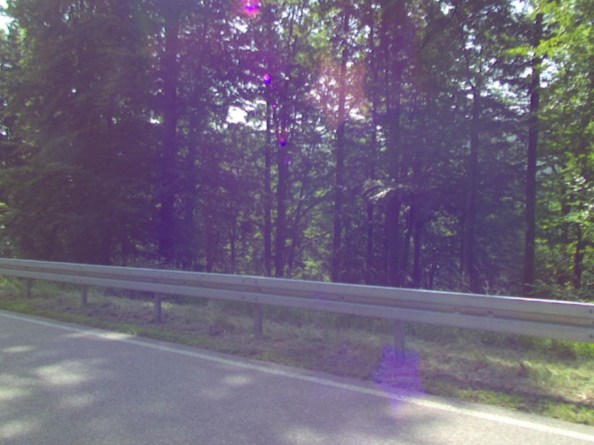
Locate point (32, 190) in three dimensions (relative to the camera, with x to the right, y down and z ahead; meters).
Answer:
(-11.92, -1.43, 29.12)

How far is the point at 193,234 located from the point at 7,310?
17532mm

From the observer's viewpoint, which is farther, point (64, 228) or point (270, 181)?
point (270, 181)

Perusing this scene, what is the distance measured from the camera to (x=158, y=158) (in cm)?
2787

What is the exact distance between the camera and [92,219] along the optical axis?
26.2 metres

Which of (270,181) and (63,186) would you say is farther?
(270,181)

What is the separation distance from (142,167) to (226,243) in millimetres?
46873

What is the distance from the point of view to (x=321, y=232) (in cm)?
6048

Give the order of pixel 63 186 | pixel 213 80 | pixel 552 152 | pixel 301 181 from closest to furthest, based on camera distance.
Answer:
pixel 552 152
pixel 63 186
pixel 213 80
pixel 301 181

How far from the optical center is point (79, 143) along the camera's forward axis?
1138 inches

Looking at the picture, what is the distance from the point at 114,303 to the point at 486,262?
46.5 metres

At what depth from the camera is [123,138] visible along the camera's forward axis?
30224 mm

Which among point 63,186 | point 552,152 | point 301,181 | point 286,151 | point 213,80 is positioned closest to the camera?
point 552,152

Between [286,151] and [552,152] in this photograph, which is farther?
[286,151]

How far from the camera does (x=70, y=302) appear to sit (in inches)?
432

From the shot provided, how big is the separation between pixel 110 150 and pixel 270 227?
1917cm

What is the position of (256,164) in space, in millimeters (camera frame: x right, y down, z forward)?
(-3355, -4650, 52812)

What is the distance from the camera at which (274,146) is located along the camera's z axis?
50.2 meters

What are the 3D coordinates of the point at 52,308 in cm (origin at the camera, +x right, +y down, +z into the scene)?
(-398, 137, 1059)

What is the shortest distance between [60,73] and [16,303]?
19.5m

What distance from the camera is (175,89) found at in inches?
1144

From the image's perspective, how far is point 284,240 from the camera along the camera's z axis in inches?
1769

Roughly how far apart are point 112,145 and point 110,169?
2.17 m
